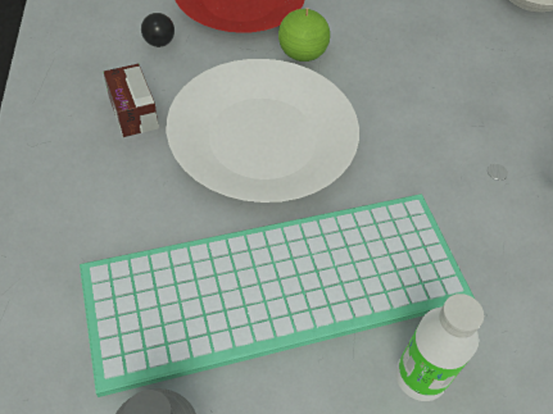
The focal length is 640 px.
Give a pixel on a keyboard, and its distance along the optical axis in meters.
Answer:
[263, 291], 0.596 meters

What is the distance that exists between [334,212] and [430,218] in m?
0.101

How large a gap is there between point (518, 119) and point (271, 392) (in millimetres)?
455

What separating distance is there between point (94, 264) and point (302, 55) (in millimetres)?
358

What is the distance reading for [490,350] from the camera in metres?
0.592

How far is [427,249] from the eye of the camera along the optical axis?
63.3 centimetres

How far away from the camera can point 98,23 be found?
827 mm

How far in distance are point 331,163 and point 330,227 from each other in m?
0.085

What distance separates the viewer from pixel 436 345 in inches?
19.07

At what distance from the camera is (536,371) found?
58.2 centimetres

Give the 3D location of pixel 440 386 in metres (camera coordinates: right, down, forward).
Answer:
(0.138, 0.151, 0.530)

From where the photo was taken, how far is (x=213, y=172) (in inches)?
26.86

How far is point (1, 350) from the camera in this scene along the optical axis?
1.861 feet

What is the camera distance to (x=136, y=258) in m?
0.610

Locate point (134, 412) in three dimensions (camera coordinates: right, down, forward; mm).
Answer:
(-91, 131, 405)

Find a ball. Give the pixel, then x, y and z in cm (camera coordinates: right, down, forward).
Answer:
(158, 30), at (-14.3, -21.5, 77.6)
